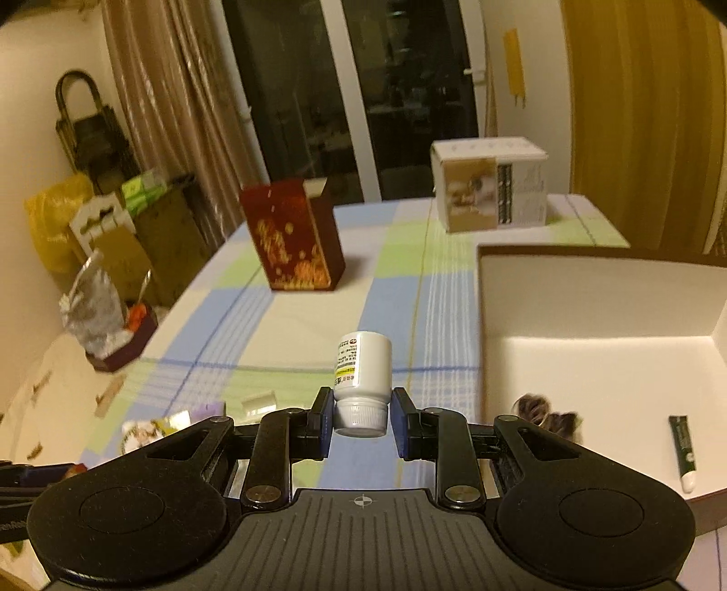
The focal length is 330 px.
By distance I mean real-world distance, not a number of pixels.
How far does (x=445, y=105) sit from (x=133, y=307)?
1.66 m

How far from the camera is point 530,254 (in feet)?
0.97

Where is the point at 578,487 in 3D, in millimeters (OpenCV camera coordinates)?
(44, 34, 52)

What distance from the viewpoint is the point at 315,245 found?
452mm

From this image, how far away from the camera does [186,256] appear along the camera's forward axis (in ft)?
4.34

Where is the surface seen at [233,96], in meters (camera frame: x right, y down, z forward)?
(-0.690, -1.180, 1.465)

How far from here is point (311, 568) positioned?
0.04 m

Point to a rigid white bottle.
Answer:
[362,366]

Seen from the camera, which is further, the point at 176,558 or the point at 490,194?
the point at 490,194

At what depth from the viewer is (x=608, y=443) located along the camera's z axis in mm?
235

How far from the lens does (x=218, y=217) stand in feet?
5.16

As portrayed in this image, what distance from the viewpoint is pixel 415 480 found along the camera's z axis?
0.26 metres

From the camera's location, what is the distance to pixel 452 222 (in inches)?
21.79

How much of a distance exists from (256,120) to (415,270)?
170.3cm

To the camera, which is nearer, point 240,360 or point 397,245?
point 240,360

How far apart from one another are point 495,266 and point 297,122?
173.9 centimetres

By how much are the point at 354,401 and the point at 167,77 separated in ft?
6.32

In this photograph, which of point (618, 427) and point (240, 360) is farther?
point (240, 360)
